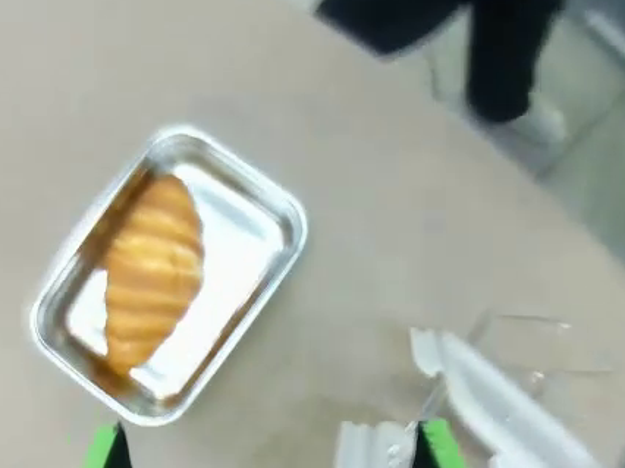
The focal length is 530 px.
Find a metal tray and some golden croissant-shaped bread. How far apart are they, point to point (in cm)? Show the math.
Metal tray: pixel (253, 220), depth ~ 40.4 cm
Golden croissant-shaped bread: pixel (154, 256), depth ~ 36.1 cm
Gap in the image plane ~ 7.4 cm
Depth gap = 40.4 - 36.1 = 4.3 cm
Straight-line distance = sqrt(gap in the image plane**2 + depth gap**2) = sqrt(7.4**2 + 4.3**2) = 8.6 cm
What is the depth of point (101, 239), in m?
0.37
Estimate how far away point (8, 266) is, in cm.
40.1
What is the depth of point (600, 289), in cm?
40.1
